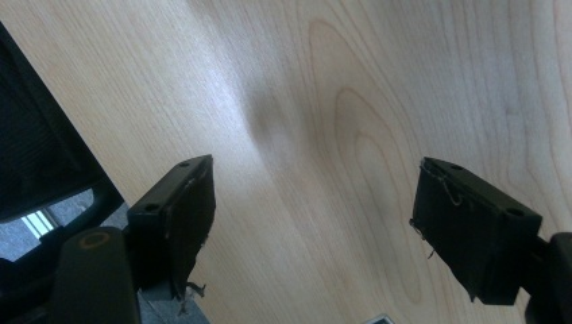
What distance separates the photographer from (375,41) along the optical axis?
0.387ft

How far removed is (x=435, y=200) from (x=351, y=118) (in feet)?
0.174

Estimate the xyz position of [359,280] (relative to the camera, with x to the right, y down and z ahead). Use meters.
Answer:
(0.041, 0.065, 0.160)

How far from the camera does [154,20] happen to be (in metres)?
0.122

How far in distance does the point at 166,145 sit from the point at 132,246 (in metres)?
0.082

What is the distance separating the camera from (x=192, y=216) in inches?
3.25

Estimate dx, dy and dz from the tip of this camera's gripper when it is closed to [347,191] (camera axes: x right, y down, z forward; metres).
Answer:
(0.021, 0.008, 0.030)

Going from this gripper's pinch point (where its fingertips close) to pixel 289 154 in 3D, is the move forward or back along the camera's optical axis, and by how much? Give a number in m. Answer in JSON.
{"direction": "forward", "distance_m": 0.026}

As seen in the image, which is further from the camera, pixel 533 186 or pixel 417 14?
pixel 533 186

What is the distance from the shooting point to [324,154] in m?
0.137

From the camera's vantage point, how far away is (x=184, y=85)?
0.131 meters

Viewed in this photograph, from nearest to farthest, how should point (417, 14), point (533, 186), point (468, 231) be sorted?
point (468, 231) < point (417, 14) < point (533, 186)

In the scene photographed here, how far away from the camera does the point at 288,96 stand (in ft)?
0.422

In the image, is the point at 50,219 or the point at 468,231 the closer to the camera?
the point at 468,231

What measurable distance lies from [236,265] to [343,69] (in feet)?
0.382

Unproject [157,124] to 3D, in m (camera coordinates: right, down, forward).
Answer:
(-0.061, -0.017, 0.138)

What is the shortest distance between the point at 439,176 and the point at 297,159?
0.065 m

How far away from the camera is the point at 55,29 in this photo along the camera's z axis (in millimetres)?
126

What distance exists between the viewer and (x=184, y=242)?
0.076 m

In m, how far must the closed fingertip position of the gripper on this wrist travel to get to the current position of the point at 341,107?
0.038

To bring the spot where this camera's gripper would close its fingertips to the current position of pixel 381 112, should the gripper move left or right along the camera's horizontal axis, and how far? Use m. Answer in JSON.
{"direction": "right", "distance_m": 0.033}

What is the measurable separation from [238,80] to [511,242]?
0.109 metres

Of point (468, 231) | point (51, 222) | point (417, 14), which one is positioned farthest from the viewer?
point (51, 222)

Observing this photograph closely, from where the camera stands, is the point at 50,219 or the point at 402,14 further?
the point at 50,219

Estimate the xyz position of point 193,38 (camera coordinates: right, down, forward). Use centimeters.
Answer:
(-3.9, -5.2, 12.3)

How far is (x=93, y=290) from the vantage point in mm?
52

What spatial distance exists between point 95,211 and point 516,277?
1.508 ft
